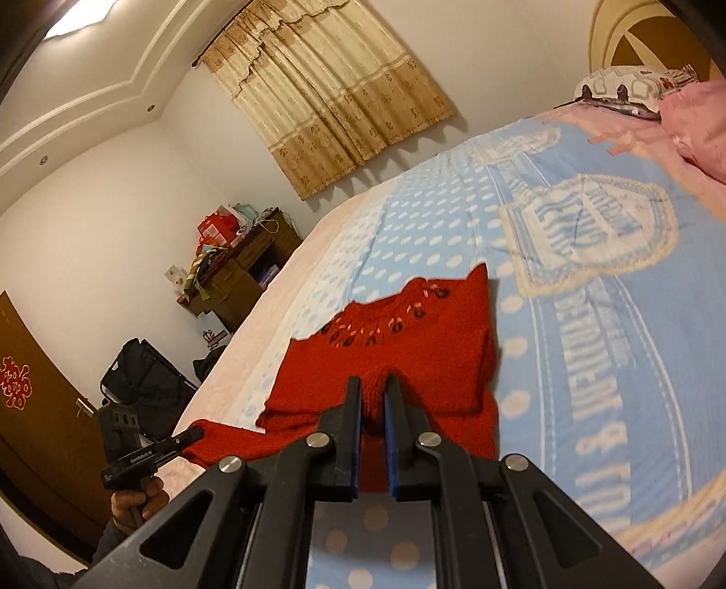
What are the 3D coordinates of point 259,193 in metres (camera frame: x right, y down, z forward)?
(-1.023, -1.007, 2.543)

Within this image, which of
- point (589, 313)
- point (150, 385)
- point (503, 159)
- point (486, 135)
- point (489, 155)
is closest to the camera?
point (589, 313)

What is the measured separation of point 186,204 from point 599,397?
3038mm

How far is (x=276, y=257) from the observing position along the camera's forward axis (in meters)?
2.481

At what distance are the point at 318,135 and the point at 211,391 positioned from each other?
2.036 meters

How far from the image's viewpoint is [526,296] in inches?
12.54

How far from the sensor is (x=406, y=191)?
94.7 centimetres

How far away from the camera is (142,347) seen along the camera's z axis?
157.8 cm

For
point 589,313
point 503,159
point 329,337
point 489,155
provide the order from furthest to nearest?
point 489,155 → point 503,159 → point 329,337 → point 589,313

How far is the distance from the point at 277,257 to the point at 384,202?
1715 millimetres

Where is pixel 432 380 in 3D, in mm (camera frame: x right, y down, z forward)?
(75, 93, 291)

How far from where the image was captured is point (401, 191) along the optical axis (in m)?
0.976

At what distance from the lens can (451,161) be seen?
98.9 centimetres

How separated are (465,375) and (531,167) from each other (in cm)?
58.5

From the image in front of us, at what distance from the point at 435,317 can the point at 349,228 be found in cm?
71.8

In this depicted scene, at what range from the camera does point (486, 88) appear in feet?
4.841

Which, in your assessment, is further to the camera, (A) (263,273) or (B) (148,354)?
(A) (263,273)

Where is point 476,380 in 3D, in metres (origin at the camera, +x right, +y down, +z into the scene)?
(0.111, 0.083, 0.251)

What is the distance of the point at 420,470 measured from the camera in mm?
67

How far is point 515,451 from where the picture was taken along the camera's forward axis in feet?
0.615

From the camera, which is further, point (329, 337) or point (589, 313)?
point (329, 337)

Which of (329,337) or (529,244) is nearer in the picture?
(529,244)

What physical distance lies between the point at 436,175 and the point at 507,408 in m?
0.899
